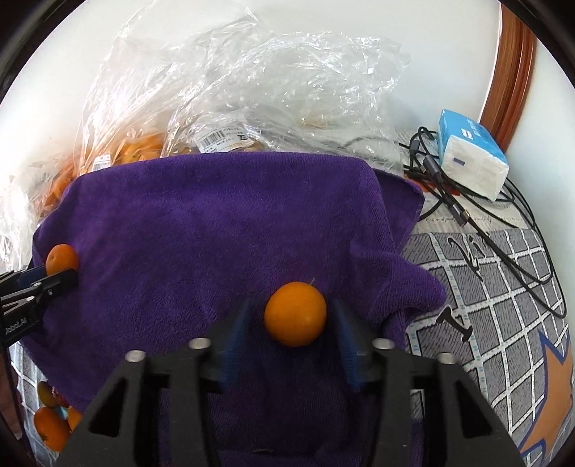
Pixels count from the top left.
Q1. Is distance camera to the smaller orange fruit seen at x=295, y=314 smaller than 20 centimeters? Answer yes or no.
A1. Yes

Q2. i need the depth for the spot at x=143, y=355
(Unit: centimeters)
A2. 6.1 centimeters

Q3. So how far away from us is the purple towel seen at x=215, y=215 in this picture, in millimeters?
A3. 170 millimeters

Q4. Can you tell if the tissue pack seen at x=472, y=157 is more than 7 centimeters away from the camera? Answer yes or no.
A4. Yes

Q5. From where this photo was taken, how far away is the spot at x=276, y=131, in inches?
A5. 7.7 inches

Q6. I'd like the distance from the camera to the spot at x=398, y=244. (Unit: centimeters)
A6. 14.6 centimeters

